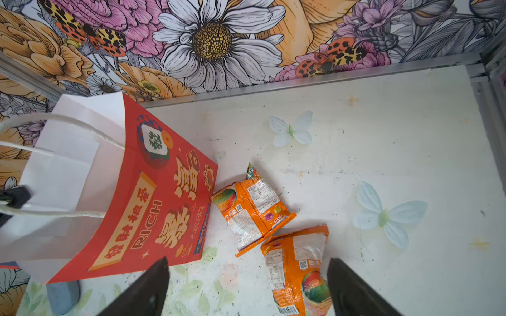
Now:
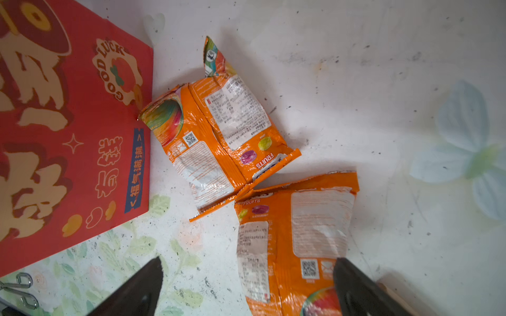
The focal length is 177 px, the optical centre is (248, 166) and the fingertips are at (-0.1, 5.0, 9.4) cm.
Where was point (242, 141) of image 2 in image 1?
[265, 208]
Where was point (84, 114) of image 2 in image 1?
[199, 194]
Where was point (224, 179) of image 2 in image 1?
[256, 229]
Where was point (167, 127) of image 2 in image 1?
[227, 202]
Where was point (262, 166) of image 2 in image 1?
[276, 221]
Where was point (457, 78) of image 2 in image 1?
[360, 180]
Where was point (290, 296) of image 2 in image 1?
[295, 280]
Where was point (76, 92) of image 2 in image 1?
[199, 185]
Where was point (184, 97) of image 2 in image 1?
[237, 187]
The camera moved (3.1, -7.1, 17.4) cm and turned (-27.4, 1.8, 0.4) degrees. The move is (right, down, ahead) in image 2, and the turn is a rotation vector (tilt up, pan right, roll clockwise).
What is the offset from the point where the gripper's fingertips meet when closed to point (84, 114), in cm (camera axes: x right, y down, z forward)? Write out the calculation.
In image 1: (199, 194)
Lens distortion: small
Corrected for the turn = (199, 194) rotated by (27.4, -1.8, -0.4) degrees = (191, 107)
Parallax in x = 191 − 84 = 107 px
Pixels from centre = 191 − 248 = -57 px
Depth = (focal length × move right − pixels from centre × move ahead) ÷ parallax = (177 × 3.1 − (-57) × 17.4) ÷ 107 = (548.7 − (-991.8)) ÷ 107 = 1540.5 ÷ 107 = 14.4 cm
Right of the camera ≈ -13.3 cm
Down from the camera ≈ -4.0 cm
Offset = (right, down, depth) − fingertips = (-13.3, -4.0, 14.4) − (-0.1, 5.0, 9.4) = (-13.2, -9.0, 5.0) cm
Between the fingers? no
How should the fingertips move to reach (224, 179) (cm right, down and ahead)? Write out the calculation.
In image 1: (256, 229)
Lens distortion: small, but non-square pixels can throw off triangulation
Depth by eye ≈ 18.5 cm
Right of the camera ≈ -2.5 cm
Down from the camera ≈ 1.2 cm
Offset = (right, down, depth) − fingertips = (-2.5, 1.2, 18.5) − (-0.1, 5.0, 9.4) = (-2.4, -3.8, 9.1) cm
Between the fingers? no
